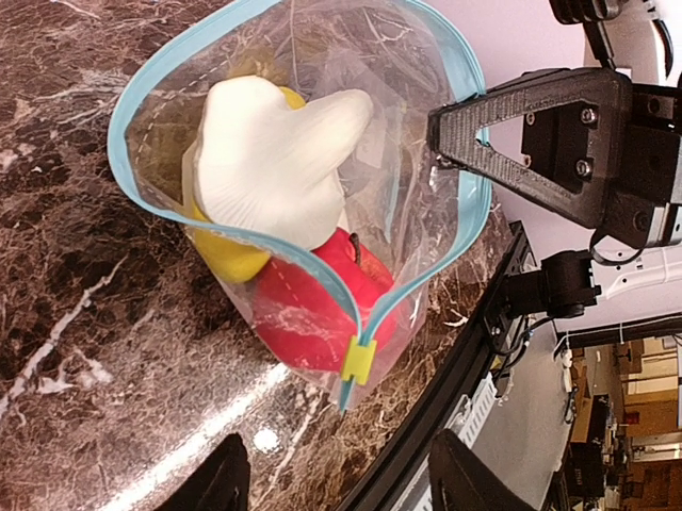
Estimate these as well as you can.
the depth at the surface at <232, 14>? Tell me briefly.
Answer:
The surface at <232, 14> is at a depth of 0.106 m.
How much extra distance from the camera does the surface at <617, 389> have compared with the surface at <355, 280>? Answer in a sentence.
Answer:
The camera's distance to the surface at <617, 389> is greater than its distance to the surface at <355, 280> by 3.163 m.
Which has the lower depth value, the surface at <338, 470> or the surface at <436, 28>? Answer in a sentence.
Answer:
Of the surface at <338, 470> and the surface at <436, 28>, the camera is closer to the surface at <436, 28>.
